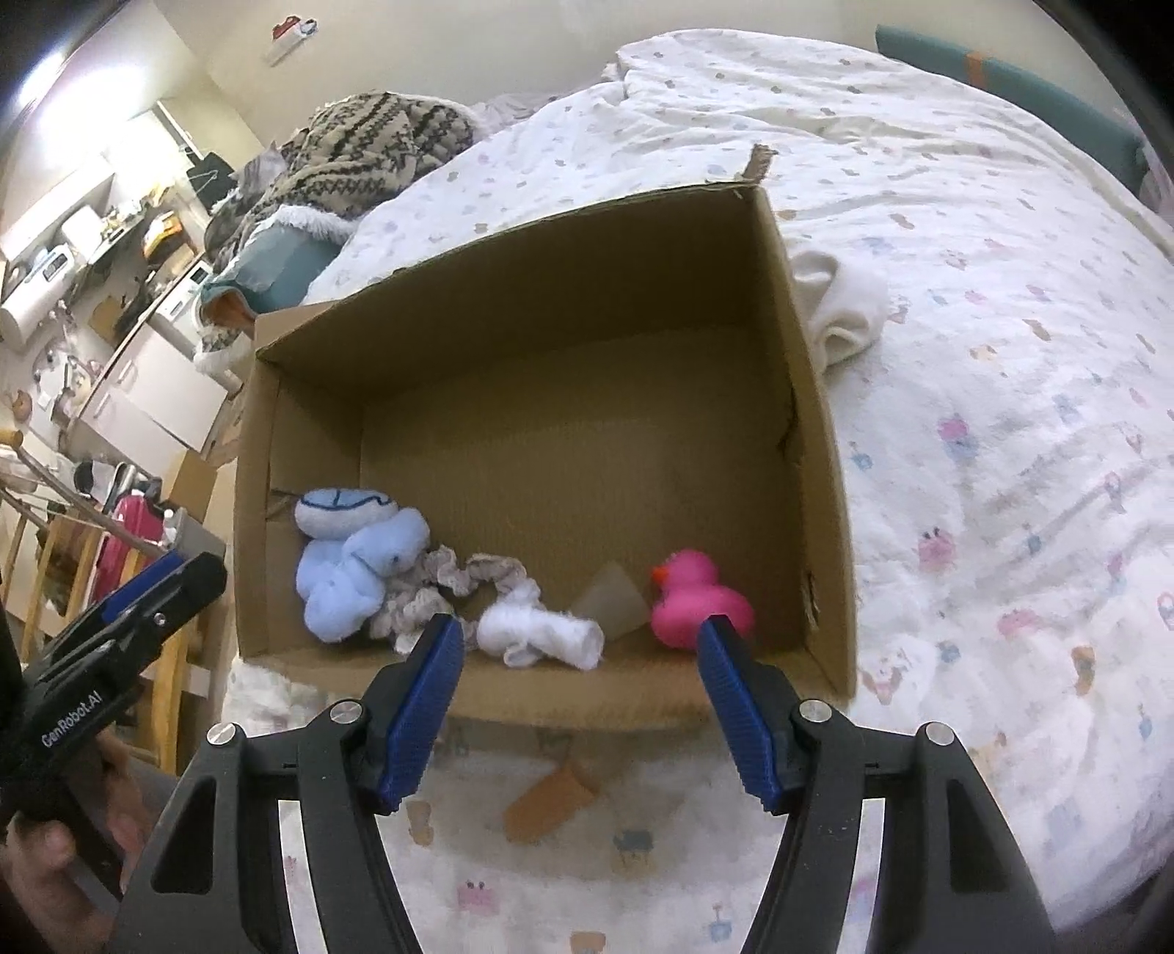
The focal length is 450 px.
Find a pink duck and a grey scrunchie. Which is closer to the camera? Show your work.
Pink duck: at (698, 599), depth ≈ 18.0 cm
Grey scrunchie: at (422, 602), depth ≈ 22.7 cm
Comparison: 18.0 < 22.7
Closer: pink duck
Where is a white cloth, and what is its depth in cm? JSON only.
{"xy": [844, 309], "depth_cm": 20.2}
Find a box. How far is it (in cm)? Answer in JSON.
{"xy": [800, 382], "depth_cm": 13.2}
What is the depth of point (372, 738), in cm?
7.0
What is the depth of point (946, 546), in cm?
18.0
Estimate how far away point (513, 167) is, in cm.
61.6
